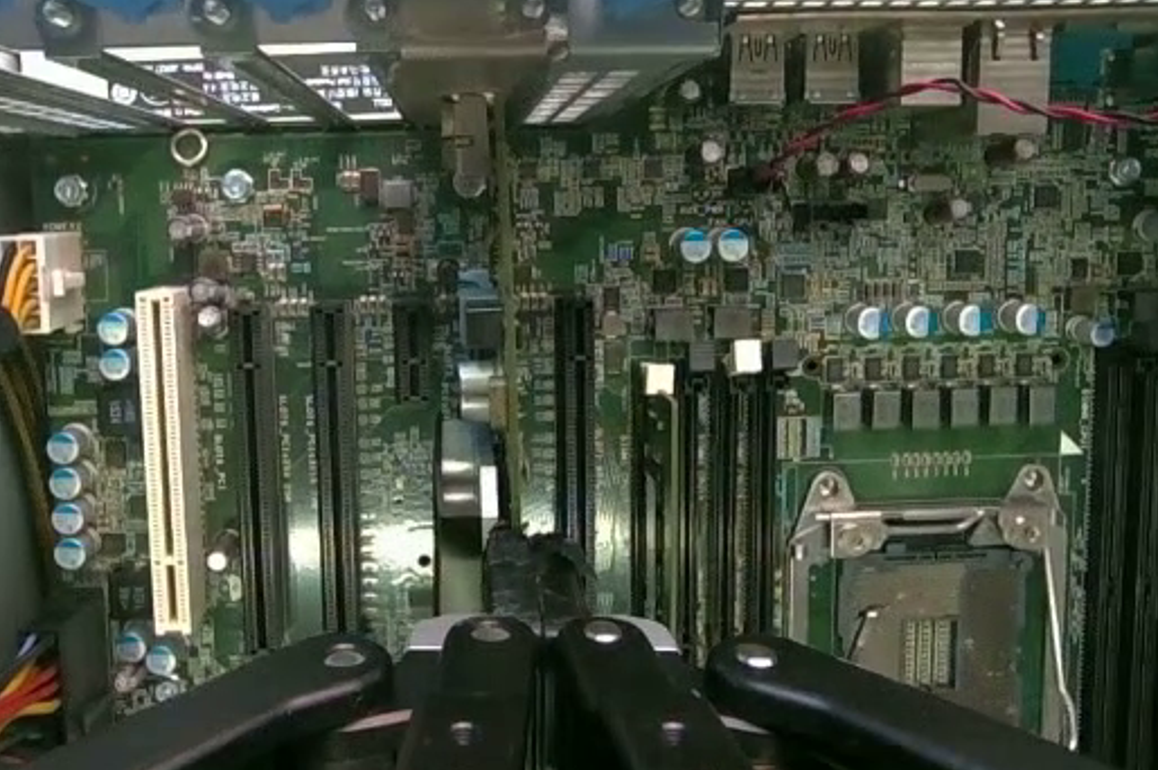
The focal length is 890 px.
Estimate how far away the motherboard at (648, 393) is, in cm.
23.3
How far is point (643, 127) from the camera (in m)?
0.22
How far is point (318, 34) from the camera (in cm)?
11.7
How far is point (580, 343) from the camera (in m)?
0.23
